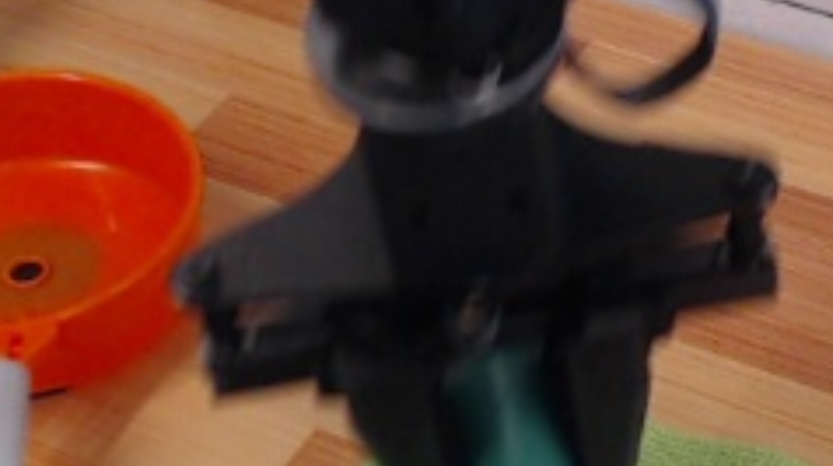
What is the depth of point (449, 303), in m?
0.370
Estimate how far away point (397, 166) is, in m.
0.330
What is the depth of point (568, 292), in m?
0.370
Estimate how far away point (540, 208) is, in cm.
34.3
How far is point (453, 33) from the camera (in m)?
0.305
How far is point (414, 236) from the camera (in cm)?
34.3
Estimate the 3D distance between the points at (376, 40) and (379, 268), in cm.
4.9
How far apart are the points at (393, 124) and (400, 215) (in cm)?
2.7
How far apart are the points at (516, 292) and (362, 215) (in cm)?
3.0
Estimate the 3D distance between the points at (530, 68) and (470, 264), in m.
0.046
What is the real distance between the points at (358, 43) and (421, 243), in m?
0.039
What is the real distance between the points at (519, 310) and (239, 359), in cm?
4.9
